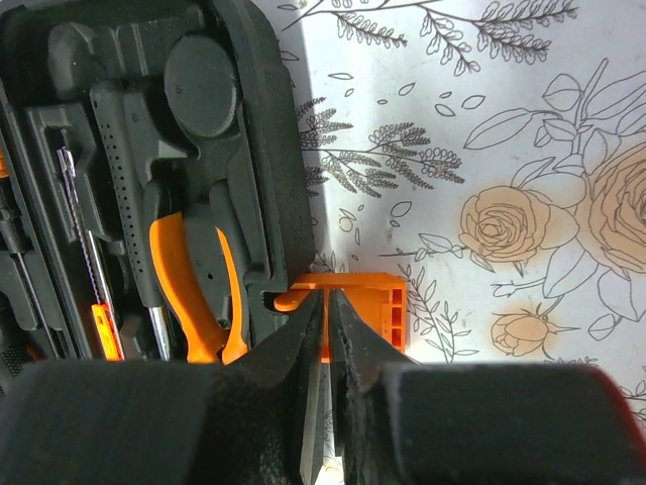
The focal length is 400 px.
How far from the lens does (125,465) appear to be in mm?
29

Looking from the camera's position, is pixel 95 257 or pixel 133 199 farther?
pixel 95 257

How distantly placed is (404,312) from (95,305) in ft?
0.56

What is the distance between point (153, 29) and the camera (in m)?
0.15

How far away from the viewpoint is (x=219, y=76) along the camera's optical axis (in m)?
0.14

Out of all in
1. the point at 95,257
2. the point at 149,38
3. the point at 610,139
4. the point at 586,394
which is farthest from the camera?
the point at 95,257

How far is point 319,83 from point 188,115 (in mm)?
51

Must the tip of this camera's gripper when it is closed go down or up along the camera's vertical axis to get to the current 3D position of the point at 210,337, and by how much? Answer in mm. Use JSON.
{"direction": "down", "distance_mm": 24}

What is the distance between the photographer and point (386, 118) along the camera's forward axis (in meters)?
0.13

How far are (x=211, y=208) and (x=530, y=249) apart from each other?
11.4 centimetres

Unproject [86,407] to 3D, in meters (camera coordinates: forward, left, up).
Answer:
(0.031, 0.019, -0.013)

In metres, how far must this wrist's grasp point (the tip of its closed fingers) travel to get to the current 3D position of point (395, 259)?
0.03

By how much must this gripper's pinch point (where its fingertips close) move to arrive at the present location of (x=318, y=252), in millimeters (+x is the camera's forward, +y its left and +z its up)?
(16, 3, 17)

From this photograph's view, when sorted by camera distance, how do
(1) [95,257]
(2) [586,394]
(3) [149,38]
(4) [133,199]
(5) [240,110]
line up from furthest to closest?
(1) [95,257] → (4) [133,199] → (3) [149,38] → (5) [240,110] → (2) [586,394]

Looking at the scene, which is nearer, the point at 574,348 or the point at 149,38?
the point at 574,348

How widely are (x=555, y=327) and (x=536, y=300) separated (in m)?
0.01

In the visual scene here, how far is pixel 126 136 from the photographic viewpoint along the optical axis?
0.17m

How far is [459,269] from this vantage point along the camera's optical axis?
5.49 inches

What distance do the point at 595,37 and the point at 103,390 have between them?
13.0cm

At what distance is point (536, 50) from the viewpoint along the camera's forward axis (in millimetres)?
108

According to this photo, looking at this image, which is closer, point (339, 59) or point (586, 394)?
point (586, 394)

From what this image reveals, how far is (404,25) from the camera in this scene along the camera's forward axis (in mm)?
121

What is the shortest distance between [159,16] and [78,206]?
0.10 m

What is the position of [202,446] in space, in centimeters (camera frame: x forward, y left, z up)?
(2.9, 0.9, -1.5)

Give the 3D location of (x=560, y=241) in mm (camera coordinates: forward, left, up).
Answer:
(121, -73, 2)

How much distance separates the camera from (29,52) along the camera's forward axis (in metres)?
0.17

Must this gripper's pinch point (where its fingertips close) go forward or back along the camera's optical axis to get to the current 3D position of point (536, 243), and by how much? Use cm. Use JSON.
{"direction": "back", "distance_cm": 2.4}
